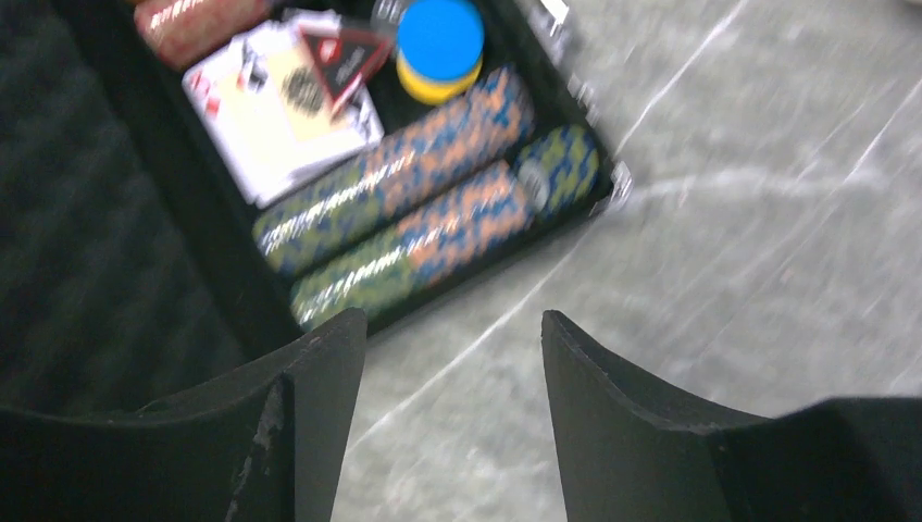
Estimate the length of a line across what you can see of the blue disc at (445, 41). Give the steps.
True size ≈ 5.0 cm
Opposite edges: (397, 41), (483, 41)
Size in the image = 483 - 397 = 86 px
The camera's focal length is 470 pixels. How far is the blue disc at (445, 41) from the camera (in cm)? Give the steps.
Distance = focal length * true size / size in the image = 470 * 5.0 / 86 = 27.3 cm
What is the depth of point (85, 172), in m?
0.234
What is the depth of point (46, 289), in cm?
19.5
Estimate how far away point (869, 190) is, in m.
0.281
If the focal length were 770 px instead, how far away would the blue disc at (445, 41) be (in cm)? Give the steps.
Distance = focal length * true size / size in the image = 770 * 5.0 / 86 = 44.8 cm
